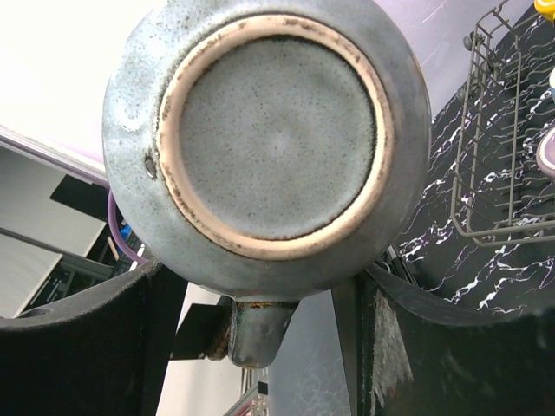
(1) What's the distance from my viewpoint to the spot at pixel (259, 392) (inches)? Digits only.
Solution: 34.5
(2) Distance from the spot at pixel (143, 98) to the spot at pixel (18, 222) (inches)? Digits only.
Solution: 138.0
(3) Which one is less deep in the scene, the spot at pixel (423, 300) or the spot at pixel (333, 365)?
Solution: spot at pixel (423, 300)
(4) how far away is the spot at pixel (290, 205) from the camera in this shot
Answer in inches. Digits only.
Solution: 3.1
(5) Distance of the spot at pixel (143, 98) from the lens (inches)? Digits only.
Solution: 2.9
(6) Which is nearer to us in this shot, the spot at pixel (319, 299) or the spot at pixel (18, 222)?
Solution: spot at pixel (319, 299)
